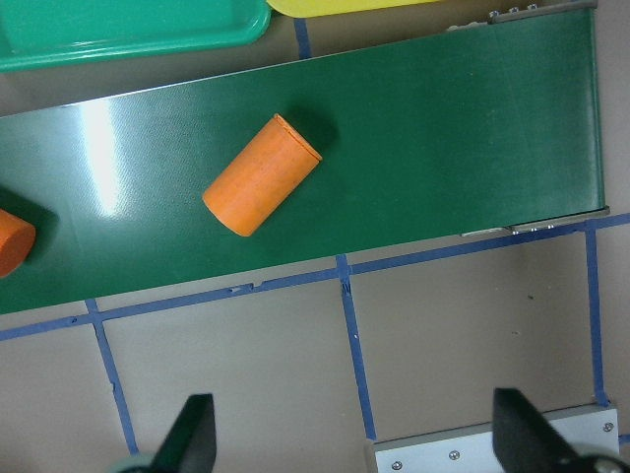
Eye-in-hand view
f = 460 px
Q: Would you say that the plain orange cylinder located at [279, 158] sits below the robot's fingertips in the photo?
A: No.
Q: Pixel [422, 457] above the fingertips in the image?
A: No.
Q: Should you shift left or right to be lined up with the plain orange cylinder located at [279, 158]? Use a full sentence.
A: The plain orange cylinder located at [279, 158] is positioned to the gripper's left.
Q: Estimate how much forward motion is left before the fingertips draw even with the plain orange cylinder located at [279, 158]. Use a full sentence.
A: Only counting the approach direction, the plain orange cylinder located at [279, 158] is forward of the fingertip plane by 6.8 inches.
